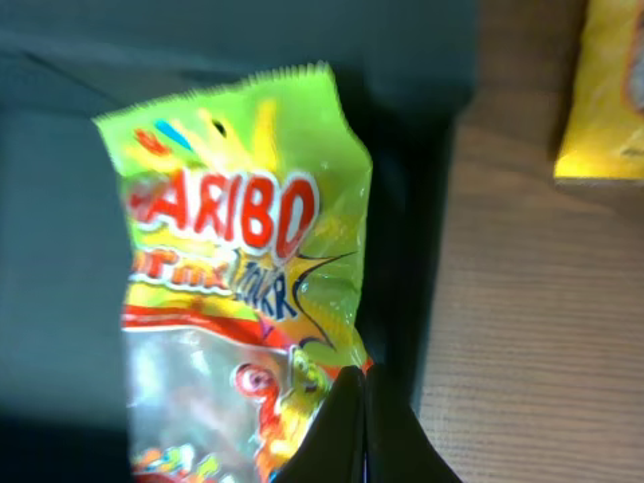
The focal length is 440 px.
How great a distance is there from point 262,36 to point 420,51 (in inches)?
1.70

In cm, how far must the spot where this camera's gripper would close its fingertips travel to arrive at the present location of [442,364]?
11.7

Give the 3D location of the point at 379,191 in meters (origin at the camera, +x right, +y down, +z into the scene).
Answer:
(0.026, -0.022, 0.193)

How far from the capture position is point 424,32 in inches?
4.68

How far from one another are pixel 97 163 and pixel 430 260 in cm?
15.5

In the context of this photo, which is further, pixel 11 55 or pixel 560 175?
pixel 560 175

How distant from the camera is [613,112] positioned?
167 millimetres

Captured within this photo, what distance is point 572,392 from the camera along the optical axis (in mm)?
195

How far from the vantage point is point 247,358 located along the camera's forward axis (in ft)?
0.535

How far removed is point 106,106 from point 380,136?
10.7cm

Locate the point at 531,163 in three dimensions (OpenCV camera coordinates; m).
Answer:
(0.096, -0.036, 0.190)

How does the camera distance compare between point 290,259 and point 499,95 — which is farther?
point 499,95

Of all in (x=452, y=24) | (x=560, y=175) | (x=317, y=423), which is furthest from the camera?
(x=560, y=175)

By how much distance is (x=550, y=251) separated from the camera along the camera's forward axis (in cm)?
19.2

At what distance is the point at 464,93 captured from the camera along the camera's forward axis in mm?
114

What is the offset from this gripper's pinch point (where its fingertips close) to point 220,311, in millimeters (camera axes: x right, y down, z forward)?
(-46, -8, 74)

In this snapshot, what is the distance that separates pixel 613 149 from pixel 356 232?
0.117 meters

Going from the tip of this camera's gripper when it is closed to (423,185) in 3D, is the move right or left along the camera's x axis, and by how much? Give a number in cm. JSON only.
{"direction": "right", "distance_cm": 3.7}

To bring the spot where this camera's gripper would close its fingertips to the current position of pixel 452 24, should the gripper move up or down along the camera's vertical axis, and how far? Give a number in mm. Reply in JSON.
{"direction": "up", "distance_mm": 96}

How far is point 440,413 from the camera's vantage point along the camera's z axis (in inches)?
7.89

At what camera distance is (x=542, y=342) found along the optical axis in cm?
19.5

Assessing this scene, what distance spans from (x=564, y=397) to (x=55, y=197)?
0.827 ft

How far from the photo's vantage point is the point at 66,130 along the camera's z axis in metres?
0.203

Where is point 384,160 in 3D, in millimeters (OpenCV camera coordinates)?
(28, -36, 191)

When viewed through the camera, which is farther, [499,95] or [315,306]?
[499,95]

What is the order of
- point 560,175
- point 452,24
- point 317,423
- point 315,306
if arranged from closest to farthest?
point 317,423 < point 452,24 < point 315,306 < point 560,175

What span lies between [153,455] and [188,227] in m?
0.098
